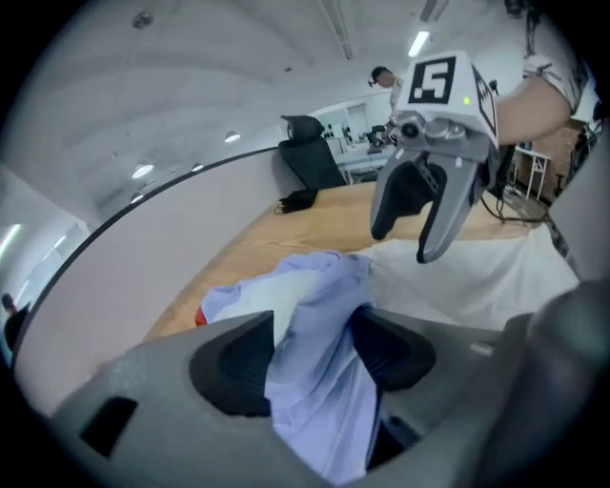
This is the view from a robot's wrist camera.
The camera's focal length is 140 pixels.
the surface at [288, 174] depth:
77.3 cm
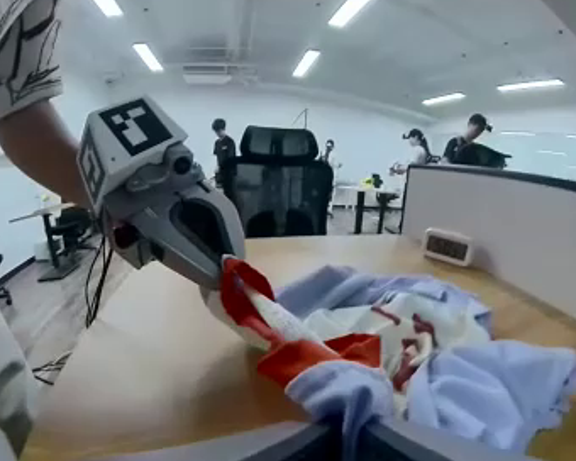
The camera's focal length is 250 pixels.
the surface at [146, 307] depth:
37.7 cm
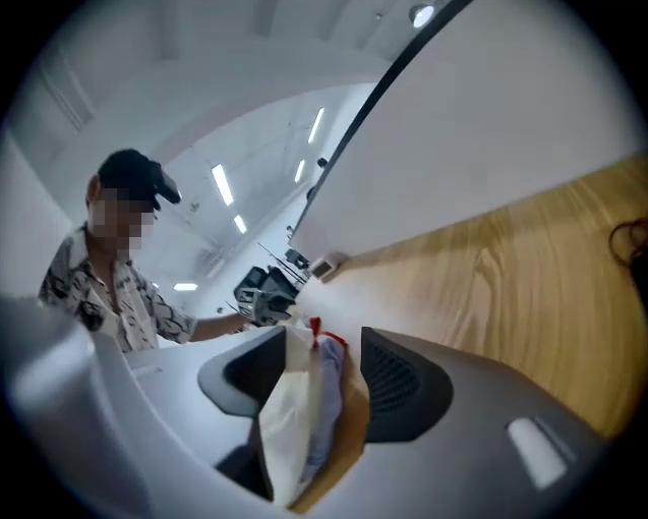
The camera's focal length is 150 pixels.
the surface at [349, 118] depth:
340.8 cm
